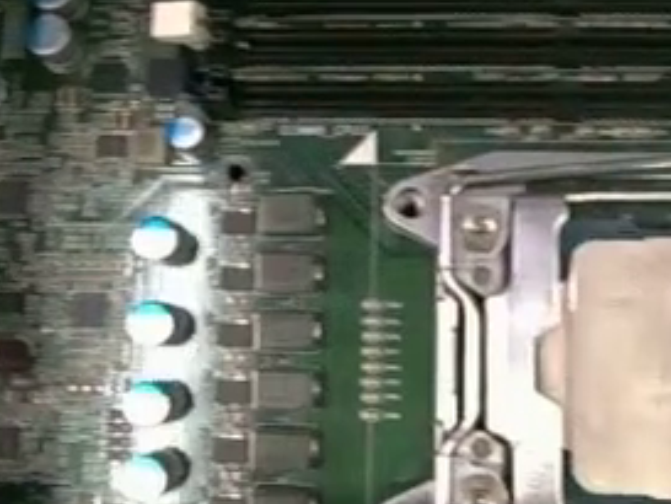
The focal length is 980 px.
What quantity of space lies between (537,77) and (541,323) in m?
0.045

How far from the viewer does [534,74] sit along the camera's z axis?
17.7 centimetres

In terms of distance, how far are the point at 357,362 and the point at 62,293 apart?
0.056 metres

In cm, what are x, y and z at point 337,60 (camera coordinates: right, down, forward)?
(0.1, -3.6, 18.0)

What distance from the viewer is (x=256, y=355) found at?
0.579 feet

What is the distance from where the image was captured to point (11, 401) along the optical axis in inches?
7.12

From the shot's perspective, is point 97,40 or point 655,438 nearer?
point 655,438

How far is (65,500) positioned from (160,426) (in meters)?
0.022

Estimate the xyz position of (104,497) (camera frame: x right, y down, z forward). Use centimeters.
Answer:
(-4.1, 4.3, 17.8)

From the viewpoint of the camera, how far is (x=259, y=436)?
0.172m

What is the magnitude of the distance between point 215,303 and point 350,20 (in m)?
0.058

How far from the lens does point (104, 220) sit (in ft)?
0.599

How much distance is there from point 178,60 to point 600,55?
0.250ft

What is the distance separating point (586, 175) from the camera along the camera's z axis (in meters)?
0.172

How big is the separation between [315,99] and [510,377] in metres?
0.061

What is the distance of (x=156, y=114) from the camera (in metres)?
0.184

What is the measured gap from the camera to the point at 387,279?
0.579 ft

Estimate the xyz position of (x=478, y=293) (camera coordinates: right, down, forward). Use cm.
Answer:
(2.5, 0.7, 17.0)

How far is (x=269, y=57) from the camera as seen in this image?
7.09 inches
